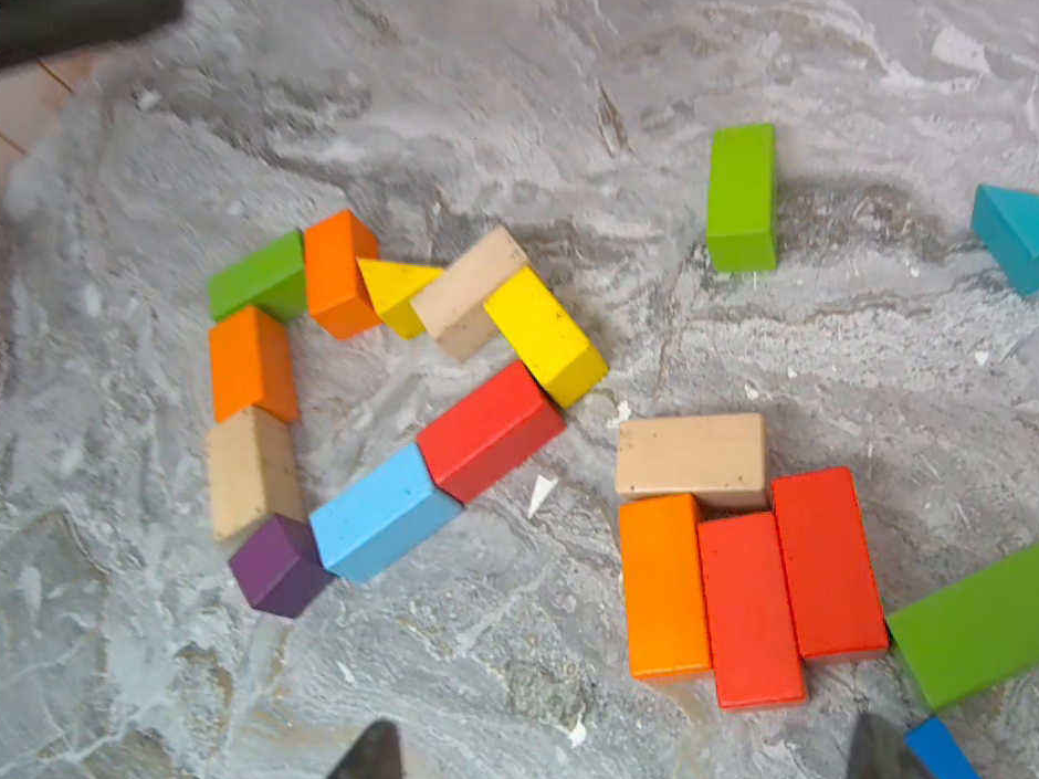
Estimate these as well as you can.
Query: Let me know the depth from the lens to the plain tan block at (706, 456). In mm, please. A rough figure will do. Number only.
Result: 293
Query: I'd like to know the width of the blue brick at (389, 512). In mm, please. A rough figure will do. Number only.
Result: 37
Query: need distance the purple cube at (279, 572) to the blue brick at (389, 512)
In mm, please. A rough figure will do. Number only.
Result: 56
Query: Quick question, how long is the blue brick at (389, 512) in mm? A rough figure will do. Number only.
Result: 57
